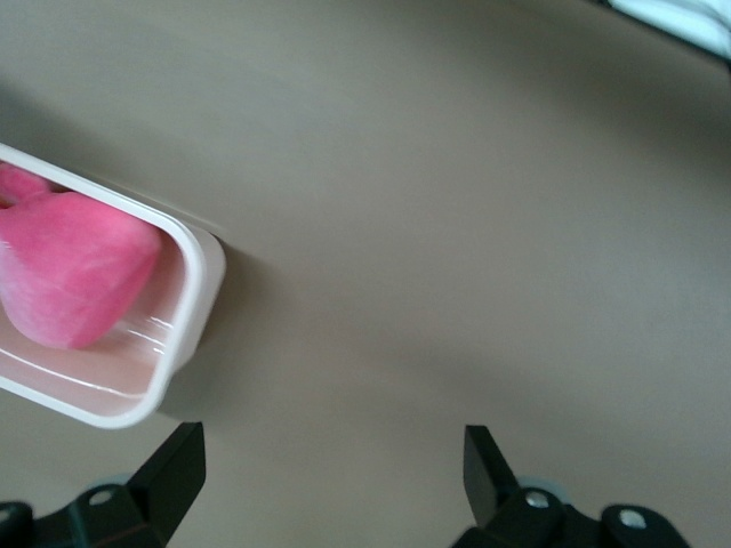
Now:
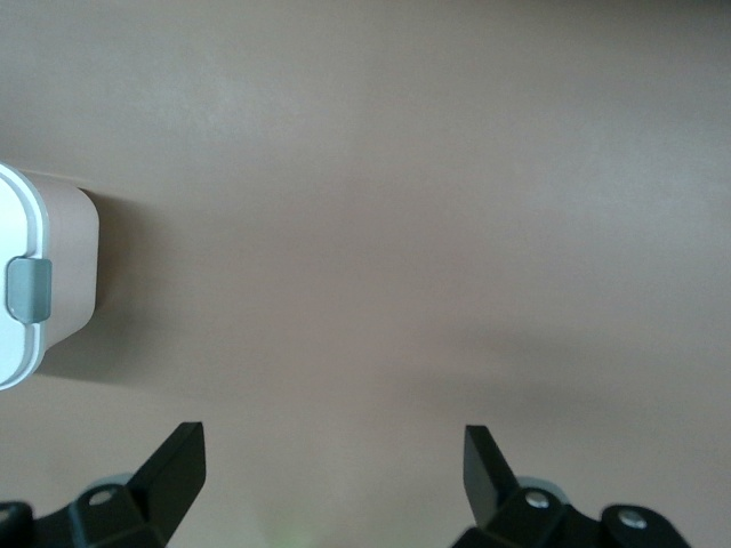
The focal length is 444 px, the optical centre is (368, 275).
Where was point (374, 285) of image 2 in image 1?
[473, 397]
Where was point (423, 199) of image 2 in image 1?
[544, 327]
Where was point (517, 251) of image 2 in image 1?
[622, 399]
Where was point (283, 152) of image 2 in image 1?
[421, 249]
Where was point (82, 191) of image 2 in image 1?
[216, 239]
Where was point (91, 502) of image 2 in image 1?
on the gripper
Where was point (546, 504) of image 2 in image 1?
on the gripper
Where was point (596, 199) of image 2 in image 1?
[714, 369]
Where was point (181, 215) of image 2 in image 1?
[304, 282]
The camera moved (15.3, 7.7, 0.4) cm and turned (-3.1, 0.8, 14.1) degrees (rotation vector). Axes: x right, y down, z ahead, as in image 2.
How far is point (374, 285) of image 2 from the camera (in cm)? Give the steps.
Same point in image 1: (473, 397)
Lens distortion: small
Corrected for the turn = (473, 397) rotated by (3.1, -0.8, -14.1) degrees = (489, 343)
Parallax in x = 489 − 374 = 115 px
Pixels from centre = 489 − 368 = 121 px
Depth = (focal length × move right − pixels from centre × move ahead) / parallax = (444 × 15.3 − 121 × 0.4) / 115 = (6793.2 − 48.4) / 115 = 6744.8 / 115 = 58.7 cm
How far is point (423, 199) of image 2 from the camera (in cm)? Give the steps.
Same point in image 1: (544, 327)
Lens distortion: small
Corrected for the turn = (544, 327) rotated by (3.1, -0.8, -14.1) degrees = (541, 260)
Parallax in x = 541 − 423 = 118 px
Pixels from centre = 541 − 368 = 173 px
Depth = (focal length × move right − pixels from centre × move ahead) / parallax = (444 × 15.3 − 173 × 0.4) / 118 = (6793.2 − 69.2) / 118 = 6724 / 118 = 57.0 cm
